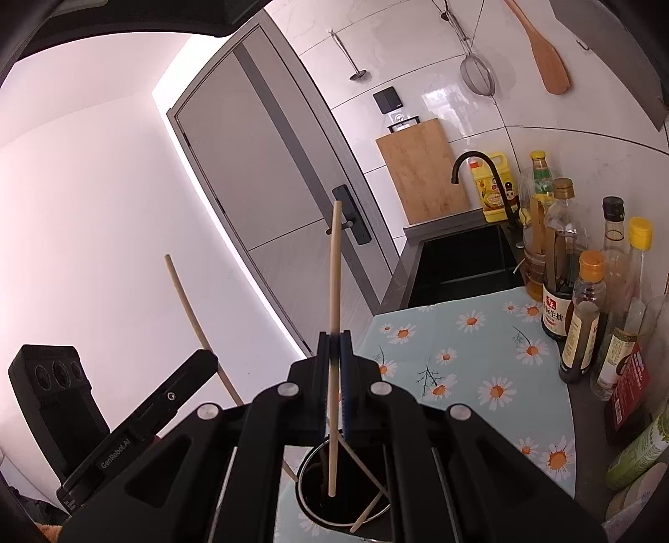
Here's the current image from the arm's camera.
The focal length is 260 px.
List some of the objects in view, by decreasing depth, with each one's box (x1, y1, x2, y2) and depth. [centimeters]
- black sink: [408, 225, 524, 307]; 85.1 cm
- wooden cutting board: [376, 119, 470, 224]; 82.7 cm
- yellow detergent bottle: [469, 152, 518, 223]; 74.2 cm
- black faucet: [451, 151, 521, 231]; 67.3 cm

